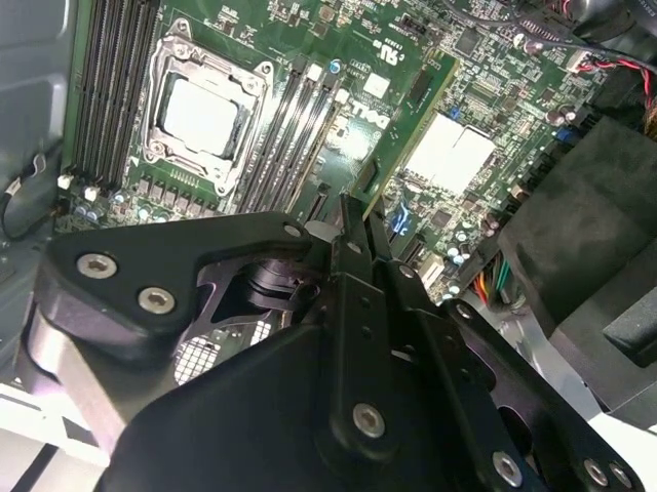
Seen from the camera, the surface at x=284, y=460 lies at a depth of 59 millimetres.
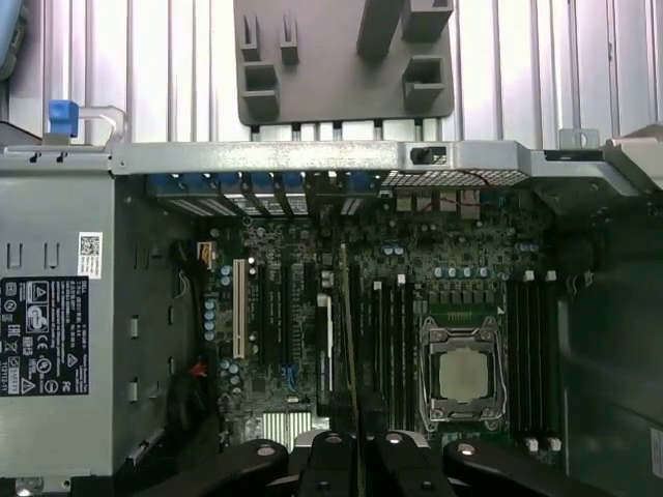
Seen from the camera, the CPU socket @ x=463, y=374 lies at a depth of 364 millimetres.
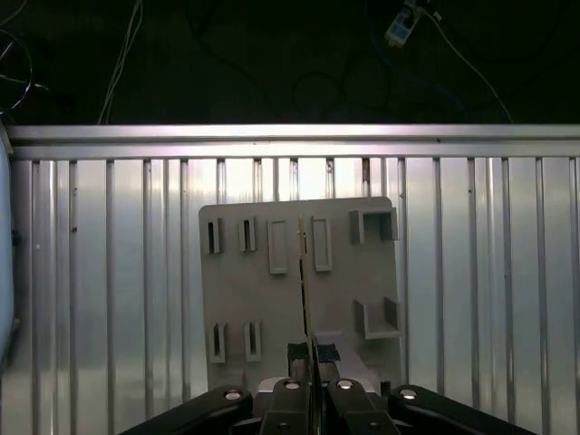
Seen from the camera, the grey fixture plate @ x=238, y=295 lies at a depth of 380 millimetres.
